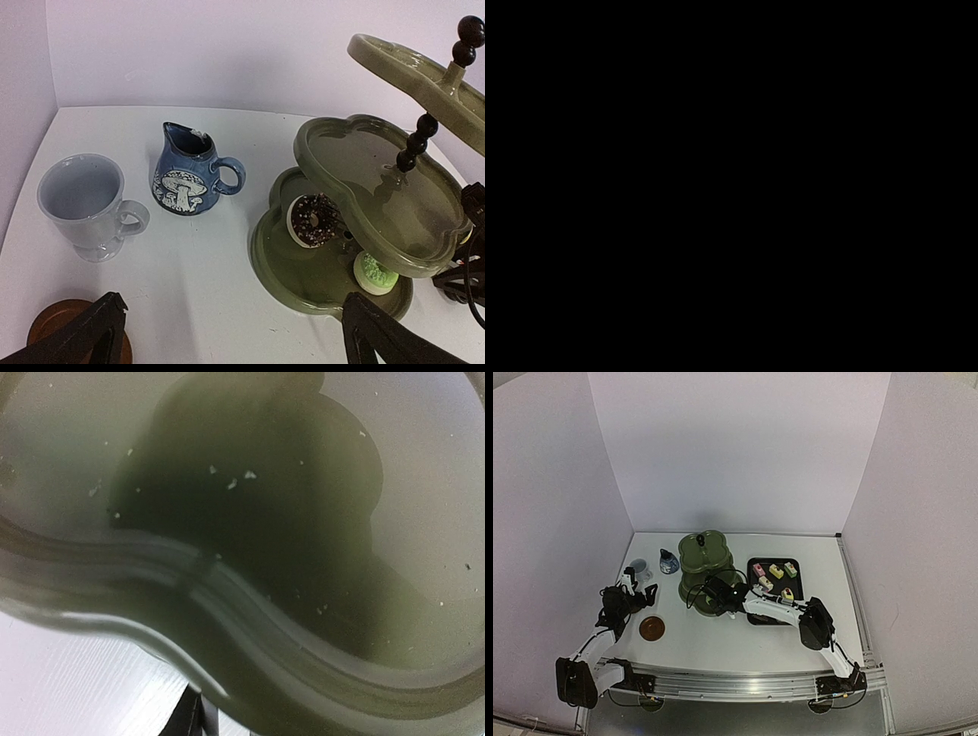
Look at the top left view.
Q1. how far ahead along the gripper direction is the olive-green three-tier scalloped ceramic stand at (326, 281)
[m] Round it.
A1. 0.15

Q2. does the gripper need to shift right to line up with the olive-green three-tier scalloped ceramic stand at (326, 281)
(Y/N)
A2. Y.

